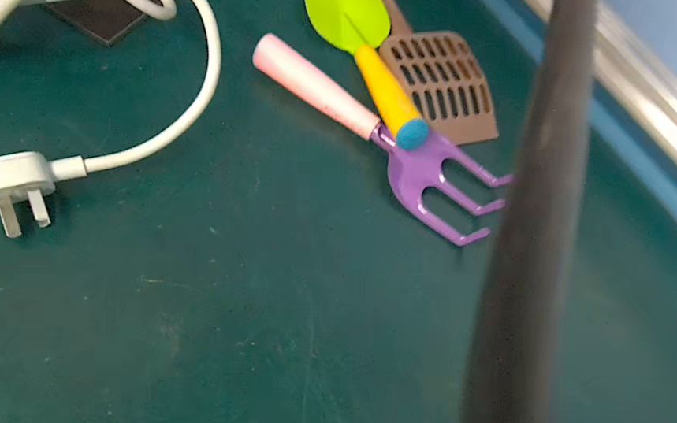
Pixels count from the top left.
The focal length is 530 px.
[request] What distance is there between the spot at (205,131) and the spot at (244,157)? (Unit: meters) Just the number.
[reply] 0.033
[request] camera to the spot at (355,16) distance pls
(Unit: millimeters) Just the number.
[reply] 474
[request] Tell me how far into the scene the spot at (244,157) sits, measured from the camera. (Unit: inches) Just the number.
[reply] 15.0
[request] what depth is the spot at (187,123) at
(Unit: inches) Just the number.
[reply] 13.9
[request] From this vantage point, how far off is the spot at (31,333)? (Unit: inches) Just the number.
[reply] 11.6
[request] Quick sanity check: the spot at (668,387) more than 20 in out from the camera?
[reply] no
